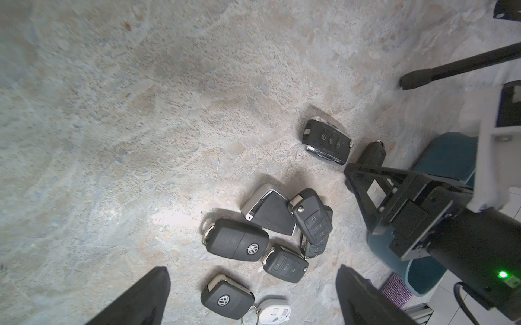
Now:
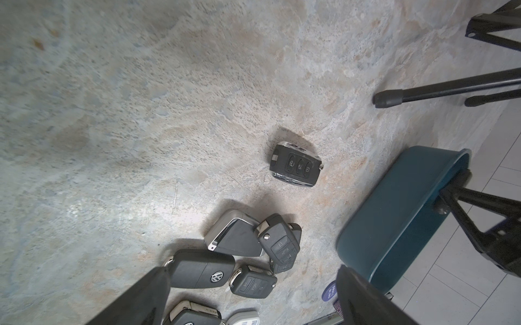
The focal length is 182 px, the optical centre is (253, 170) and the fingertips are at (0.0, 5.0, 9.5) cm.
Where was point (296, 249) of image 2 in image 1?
[329, 227]
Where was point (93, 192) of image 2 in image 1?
[154, 154]
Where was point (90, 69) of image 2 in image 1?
[160, 46]
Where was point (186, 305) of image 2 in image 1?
[222, 278]
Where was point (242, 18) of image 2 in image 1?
[279, 4]
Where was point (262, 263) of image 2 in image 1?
[293, 246]
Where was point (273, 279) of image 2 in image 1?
[304, 262]
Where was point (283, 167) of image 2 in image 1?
[316, 140]
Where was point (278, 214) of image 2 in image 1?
[311, 189]
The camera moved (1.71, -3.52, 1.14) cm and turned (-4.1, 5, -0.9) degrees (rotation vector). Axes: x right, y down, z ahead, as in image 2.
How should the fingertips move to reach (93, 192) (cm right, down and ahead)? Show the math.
Match in image 1: (154, 154)
Lens distortion: small
With the camera's turn undone = (154, 154) rotated by (4.1, -5, 0.9) degrees = (132, 138)
Shift in y = 138 - 192 = -54 px
Pixels from centre = 138 - 170 = -32 px
Depth = (focal length * move down - pixels from centre * move ahead) / shift = (182 * (-3.52) - (-32) * 1.14) / (-54) = (-640.64 - (-36.48)) / (-54) = -604.16 / (-54) = 11.2 cm
Right of the camera = (x - centre x) * depth / focal length = (93 - 253) * 11.2 / 182 = -9.8 cm
Down from the camera = (y - centre y) * depth / focal length = (192 - 170) * 11.2 / 182 = 1.4 cm
Offset = (right, down, depth) - fingertips = (-9.8, 1.4, 11.2) - (0.0, 5.0, 9.5) = (-9.8, -3.6, 1.7) cm
Between the fingers? no
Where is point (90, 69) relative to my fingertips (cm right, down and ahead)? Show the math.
Match in image 1: (160, 46)
Lens distortion: small
With the camera's turn undone = (160, 46) rotated by (4.1, -5, 0.9) degrees = (135, 17)
Shift in y = 17 - 69 = -52 px
Pixels from centre = 17 - 170 = -153 px
Depth = (focal length * move down - pixels from centre * move ahead) / shift = (182 * (-3.52) - (-153) * 1.14) / (-52) = (-640.64 - (-174.42)) / (-52) = -466.22 / (-52) = 9.0 cm
Right of the camera: about -8.0 cm
Down from the camera: about -4.7 cm
Offset = (right, down, depth) - fingertips = (-8.0, -4.7, 9.0) - (0.0, 5.0, 9.5) = (-8.0, -9.7, -0.5) cm
Between the fingers? no
